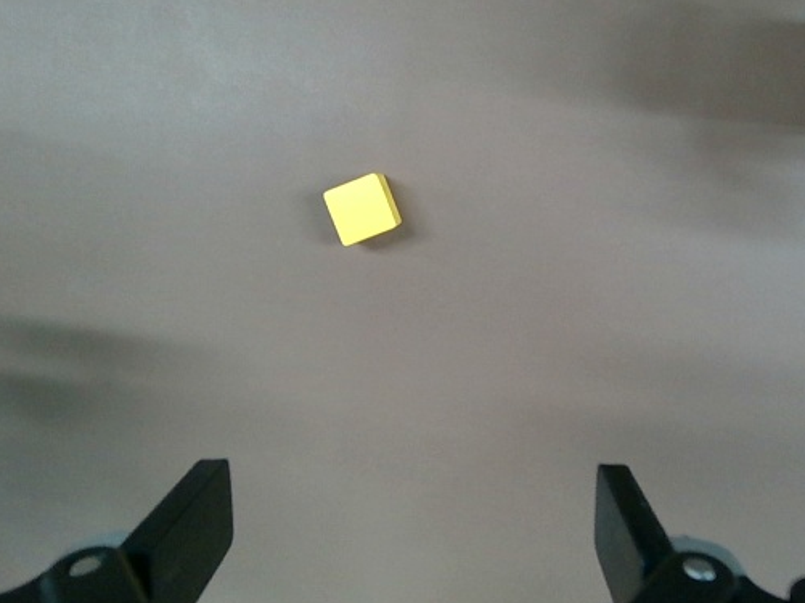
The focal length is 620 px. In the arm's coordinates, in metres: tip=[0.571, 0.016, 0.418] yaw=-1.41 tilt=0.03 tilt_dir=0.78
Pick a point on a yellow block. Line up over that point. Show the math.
Yellow block: at (362, 206)
Going straight down, the gripper lands at: (452, 276)
Gap right in the picture ≈ -0.075 m
Gap up in the picture ≈ 0.067 m
Picture right, in the arm's axes = (cos(yaw), sin(yaw)) = (cos(-1.41), sin(-1.41)) = (0.160, -0.987)
Picture up, in the arm's axes = (-sin(yaw), cos(yaw)) = (0.987, 0.160)
Move = gap right · picture right + gap up · picture up = -0.075 · (0.160, -0.987) + 0.067 · (0.987, 0.160) = (0.054, 0.085) m
New position = tip + move = (0.571, 0.016) + (0.054, 0.085) = (0.625, 0.101) m
Distance to move = √(0.054² + 0.085²) = 0.101 m
Already lined up (within 0.02 m)? 0.101 ≥ 0.02, so no
